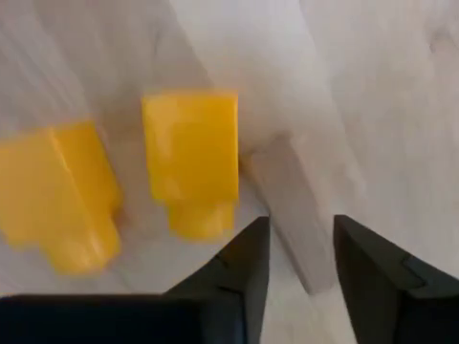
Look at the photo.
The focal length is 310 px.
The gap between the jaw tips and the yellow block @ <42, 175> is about 0.09 meters.
